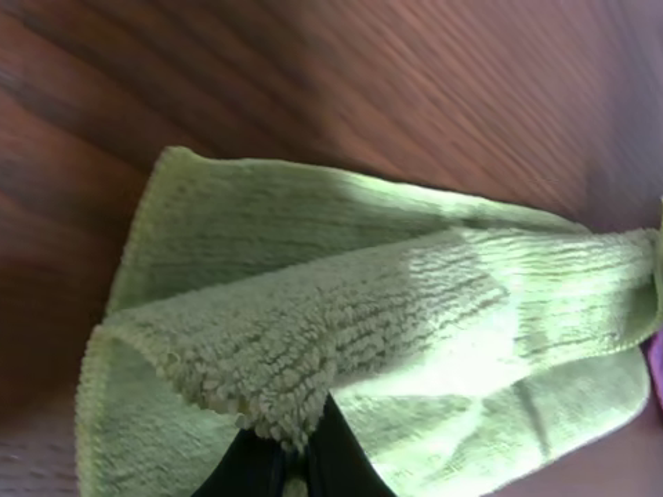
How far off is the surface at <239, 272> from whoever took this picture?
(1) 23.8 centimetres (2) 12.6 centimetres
2

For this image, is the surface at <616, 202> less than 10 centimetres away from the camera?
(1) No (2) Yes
1

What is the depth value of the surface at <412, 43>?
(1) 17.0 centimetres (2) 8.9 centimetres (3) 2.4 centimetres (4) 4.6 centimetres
1

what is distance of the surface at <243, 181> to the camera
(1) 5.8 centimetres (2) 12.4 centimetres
2

